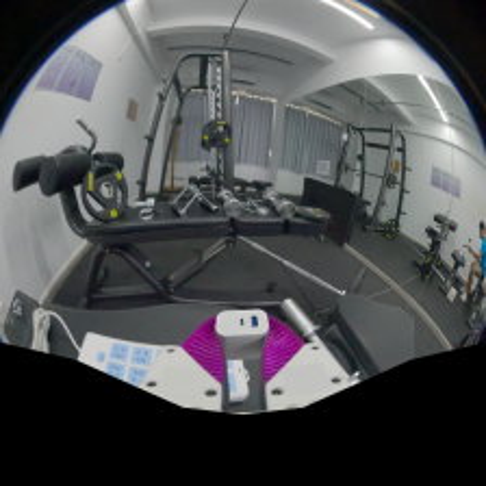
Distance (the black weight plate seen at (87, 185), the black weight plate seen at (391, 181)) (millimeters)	4014
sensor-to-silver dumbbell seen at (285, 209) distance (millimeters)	796
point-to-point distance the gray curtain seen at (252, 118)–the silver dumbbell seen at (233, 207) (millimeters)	4011
